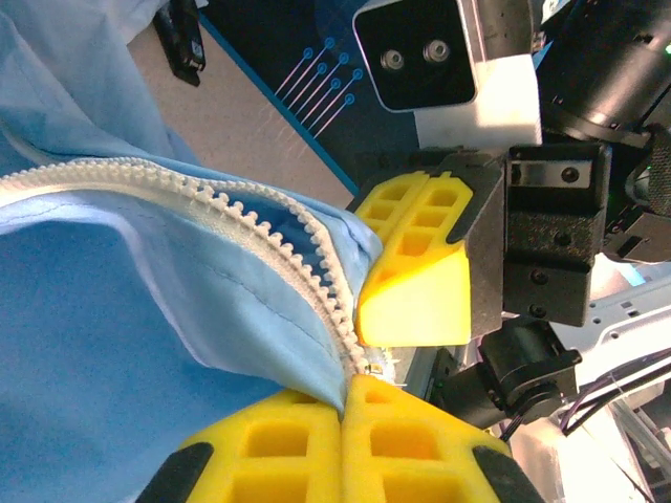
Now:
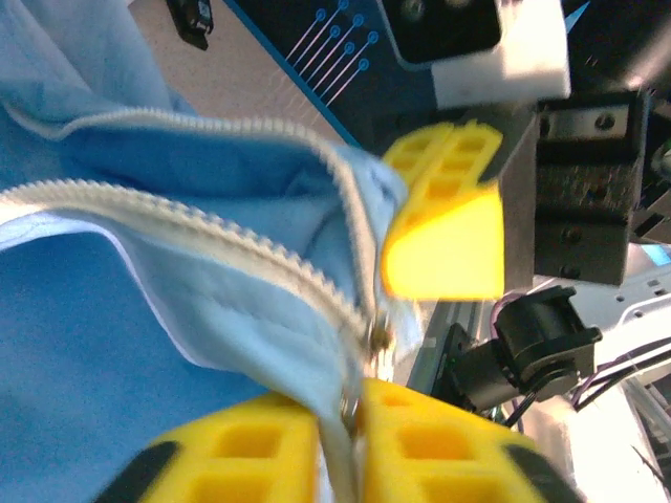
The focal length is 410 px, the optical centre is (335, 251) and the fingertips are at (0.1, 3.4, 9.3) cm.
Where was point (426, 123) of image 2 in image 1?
[403, 170]
